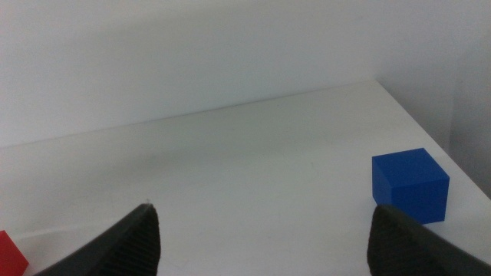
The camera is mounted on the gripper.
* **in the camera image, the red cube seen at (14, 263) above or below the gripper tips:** Below.
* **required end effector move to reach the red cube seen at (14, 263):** Left by 241 millimeters, down by 170 millimeters and forward by 183 millimeters.
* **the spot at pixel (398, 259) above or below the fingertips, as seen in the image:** Below.
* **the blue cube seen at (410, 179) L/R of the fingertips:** Right.
